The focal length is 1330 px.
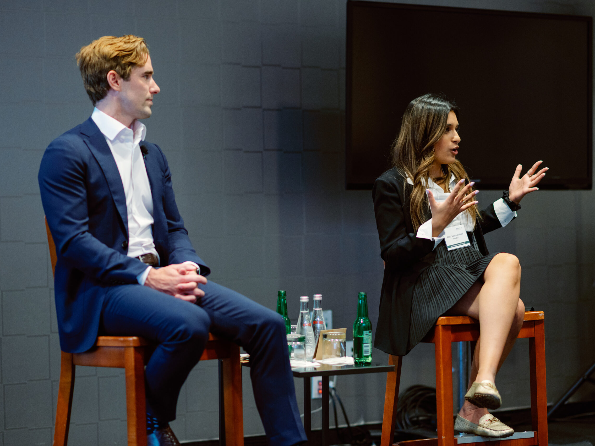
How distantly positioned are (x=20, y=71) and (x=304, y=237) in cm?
172

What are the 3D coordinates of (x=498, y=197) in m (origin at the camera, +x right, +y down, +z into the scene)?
(1.16, -0.14, 7.62)

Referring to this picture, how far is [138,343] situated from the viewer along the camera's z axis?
3.67m

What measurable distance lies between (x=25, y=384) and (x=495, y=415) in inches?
108

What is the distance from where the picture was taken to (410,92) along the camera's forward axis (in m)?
6.53

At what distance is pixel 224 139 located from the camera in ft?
21.4

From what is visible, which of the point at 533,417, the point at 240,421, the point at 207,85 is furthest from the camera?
the point at 207,85

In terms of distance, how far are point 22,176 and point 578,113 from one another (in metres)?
3.00

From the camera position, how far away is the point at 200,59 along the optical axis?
646 centimetres

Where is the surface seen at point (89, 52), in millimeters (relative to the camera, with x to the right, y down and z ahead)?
(-642, -526, 4096)

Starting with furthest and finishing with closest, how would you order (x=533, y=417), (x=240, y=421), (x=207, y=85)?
1. (x=207, y=85)
2. (x=533, y=417)
3. (x=240, y=421)

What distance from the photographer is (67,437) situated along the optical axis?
13.0ft

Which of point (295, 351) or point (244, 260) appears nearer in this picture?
point (295, 351)

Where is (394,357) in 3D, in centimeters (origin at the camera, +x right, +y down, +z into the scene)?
(36, 50, 495)

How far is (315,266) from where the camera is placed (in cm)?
682

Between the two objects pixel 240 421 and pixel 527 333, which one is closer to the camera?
pixel 240 421

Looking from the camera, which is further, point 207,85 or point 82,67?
point 207,85

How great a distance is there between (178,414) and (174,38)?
5.93ft

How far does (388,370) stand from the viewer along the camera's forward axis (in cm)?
463

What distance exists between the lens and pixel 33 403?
5.93 m

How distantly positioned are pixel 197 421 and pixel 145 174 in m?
2.48

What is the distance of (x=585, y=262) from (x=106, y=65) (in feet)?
14.5

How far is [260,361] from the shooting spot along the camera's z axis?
387cm
